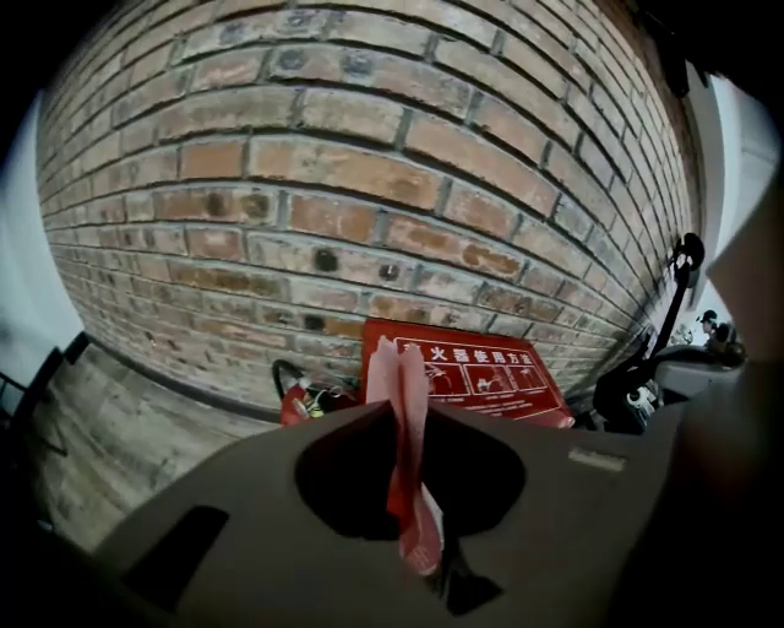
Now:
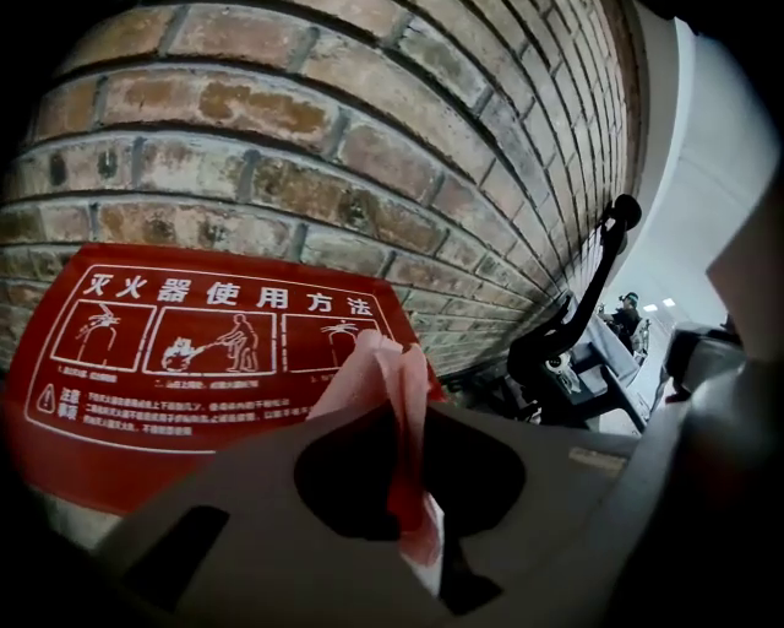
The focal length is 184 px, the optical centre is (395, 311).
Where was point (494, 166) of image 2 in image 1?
[591, 266]
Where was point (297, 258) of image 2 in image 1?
[486, 330]
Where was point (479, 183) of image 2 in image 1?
[582, 278]
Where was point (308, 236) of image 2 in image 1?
[496, 319]
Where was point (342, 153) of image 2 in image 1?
[523, 281]
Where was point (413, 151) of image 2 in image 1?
[552, 274]
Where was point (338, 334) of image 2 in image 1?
[525, 374]
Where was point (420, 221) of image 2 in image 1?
[549, 306]
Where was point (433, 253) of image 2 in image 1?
[552, 321]
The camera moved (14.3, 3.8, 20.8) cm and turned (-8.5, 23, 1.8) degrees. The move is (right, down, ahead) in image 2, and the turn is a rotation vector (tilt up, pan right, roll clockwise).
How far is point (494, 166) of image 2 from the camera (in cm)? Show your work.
In image 1: (591, 266)
Lens distortion: too large to triangulate
Estimated depth ~ 19.6 cm
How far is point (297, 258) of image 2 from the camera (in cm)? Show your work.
In image 1: (486, 330)
Lens distortion: too large to triangulate
Estimated depth ~ 19.1 cm
